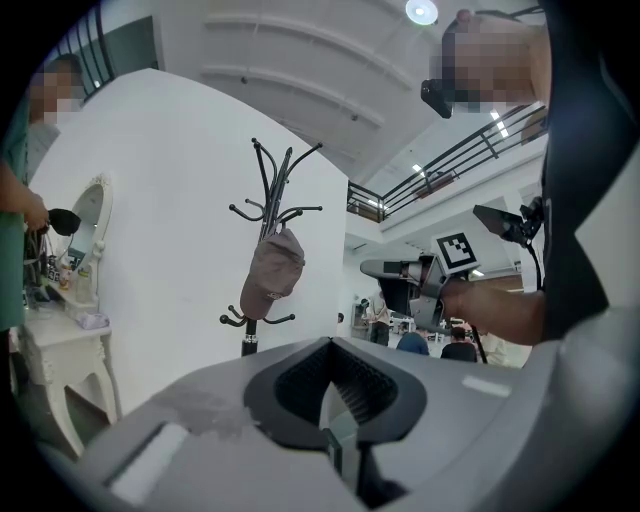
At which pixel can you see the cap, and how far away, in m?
[272,272], 0.384 m

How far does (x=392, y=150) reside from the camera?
3407mm

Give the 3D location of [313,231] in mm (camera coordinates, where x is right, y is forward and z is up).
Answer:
(-54, 871, 156)

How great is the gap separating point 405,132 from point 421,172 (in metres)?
1.500

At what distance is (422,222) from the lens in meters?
2.403

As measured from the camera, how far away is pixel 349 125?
12.175 ft

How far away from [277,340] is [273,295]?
418 millimetres

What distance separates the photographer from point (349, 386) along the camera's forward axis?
81 mm

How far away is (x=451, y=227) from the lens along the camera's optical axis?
7.320ft

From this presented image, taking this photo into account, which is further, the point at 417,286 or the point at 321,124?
the point at 321,124

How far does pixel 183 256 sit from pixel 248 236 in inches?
13.51

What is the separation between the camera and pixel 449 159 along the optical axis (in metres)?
2.230

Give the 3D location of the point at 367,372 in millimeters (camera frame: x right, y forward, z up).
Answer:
(24, 67, -61)

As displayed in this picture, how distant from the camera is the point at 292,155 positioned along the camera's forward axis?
0.938m

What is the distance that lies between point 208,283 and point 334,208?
84.5cm

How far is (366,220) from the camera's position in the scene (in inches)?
121.01

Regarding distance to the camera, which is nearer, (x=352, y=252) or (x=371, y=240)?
(x=371, y=240)
